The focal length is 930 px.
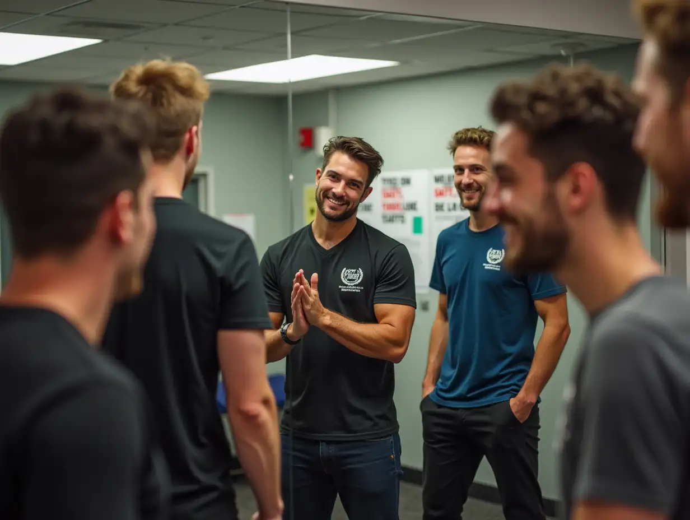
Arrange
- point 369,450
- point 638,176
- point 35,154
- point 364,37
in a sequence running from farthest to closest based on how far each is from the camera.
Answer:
point 364,37
point 369,450
point 638,176
point 35,154

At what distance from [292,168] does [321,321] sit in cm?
61

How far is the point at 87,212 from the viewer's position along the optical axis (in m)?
0.99

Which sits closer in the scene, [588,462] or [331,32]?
[588,462]

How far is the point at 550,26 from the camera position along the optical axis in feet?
12.1

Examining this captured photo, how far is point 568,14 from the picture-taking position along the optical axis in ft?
12.3

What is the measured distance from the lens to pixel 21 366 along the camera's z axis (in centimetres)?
90

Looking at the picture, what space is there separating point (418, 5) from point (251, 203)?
3.15 ft

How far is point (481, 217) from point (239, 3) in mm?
1072

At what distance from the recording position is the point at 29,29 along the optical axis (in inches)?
109

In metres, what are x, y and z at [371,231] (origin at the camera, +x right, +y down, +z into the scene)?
(0.08, -0.09, 2.94)

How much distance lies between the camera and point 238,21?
9.71 ft

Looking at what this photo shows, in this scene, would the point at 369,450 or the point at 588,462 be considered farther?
the point at 369,450

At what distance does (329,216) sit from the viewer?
2873 millimetres

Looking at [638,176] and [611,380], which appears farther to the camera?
[638,176]

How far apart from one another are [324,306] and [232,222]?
446 millimetres

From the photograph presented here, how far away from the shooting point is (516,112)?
132cm

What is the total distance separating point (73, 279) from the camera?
1.00 m

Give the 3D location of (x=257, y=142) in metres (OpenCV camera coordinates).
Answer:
(-0.29, -0.39, 3.05)

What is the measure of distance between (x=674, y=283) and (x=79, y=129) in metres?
0.71

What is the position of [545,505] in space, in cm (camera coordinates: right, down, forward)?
(78, 96, 363)

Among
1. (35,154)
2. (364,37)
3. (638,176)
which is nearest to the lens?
(35,154)

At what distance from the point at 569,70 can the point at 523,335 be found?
1851 mm
